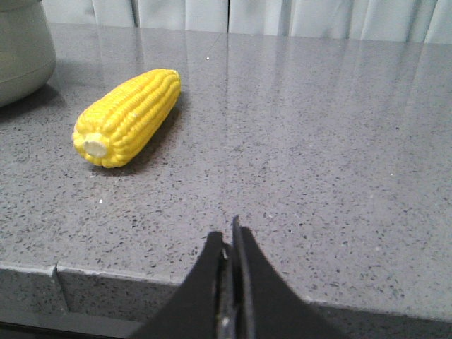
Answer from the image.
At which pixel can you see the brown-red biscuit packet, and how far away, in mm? I don't see any brown-red biscuit packet in this image.
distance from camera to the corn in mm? Its depth is about 261 millimetres.
